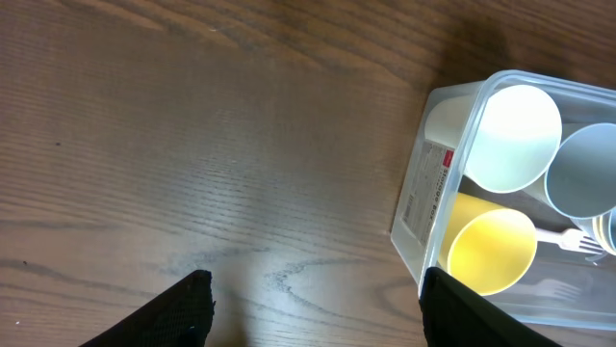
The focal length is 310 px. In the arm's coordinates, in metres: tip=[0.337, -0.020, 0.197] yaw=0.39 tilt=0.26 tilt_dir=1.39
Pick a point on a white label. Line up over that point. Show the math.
White label: at (430, 173)
Where the gripper would land: (277, 158)
Gap right in the picture ≈ 0.120 m
Gap up in the picture ≈ -0.003 m
Picture right, in the arm's axes = (cos(yaw), sin(yaw)) = (cos(0.39), sin(0.39)) = (0.925, 0.380)
Picture up, in the arm's axes = (-sin(yaw), cos(yaw)) = (-0.380, 0.925)
Move = gap right * picture right + gap up * picture up = 0.120 * (0.925, 0.380) + (-0.003) * (-0.380, 0.925) = (0.112, 0.043) m
Goal = tip + move = (0.337, -0.020) + (0.112, 0.043) = (0.449, 0.023) m
Distance to move = sqrt(0.112^2 + 0.043^2) = 0.120 m
Already lined up (within 0.02 m)? 0.120 >= 0.02, so no
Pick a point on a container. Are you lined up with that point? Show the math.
Container: at (561, 295)
Where the gripper would land: (277, 158)
Gap right in the picture ≈ 0.347 m
Gap up in the picture ≈ -0.177 m
Picture right, in the arm's axes = (cos(yaw), sin(yaw)) = (cos(0.39), sin(0.39)) = (0.925, 0.380)
Picture up, in the arm's axes = (-sin(yaw), cos(yaw)) = (-0.380, 0.925)
Move = gap right * picture right + gap up * picture up = 0.347 * (0.925, 0.380) + (-0.177) * (-0.380, 0.925) = (0.388, -0.032) m
Goal = tip + move = (0.337, -0.020) + (0.388, -0.032) = (0.725, -0.052) m
Distance to move = sqrt(0.388^2 + (-0.032)^2) = 0.389 m
Lined up (within 0.02 m)? 0.389 >= 0.02, so no
